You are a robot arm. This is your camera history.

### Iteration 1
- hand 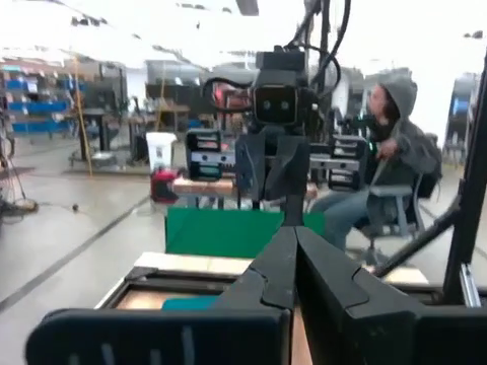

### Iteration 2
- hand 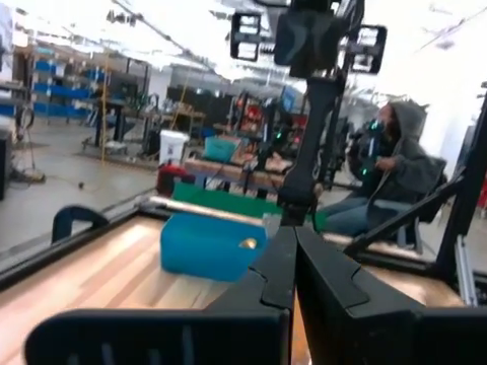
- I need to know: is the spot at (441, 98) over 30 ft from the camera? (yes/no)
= No.
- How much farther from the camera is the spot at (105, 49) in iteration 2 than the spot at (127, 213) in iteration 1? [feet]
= 5.2
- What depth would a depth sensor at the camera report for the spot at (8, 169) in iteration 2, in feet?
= 10.7
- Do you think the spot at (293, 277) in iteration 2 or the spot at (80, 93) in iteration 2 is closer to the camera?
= spot at (293, 277) in iteration 2
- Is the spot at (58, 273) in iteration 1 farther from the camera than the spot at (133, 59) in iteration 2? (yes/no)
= No.
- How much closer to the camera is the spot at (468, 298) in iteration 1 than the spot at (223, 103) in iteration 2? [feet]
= 15.3
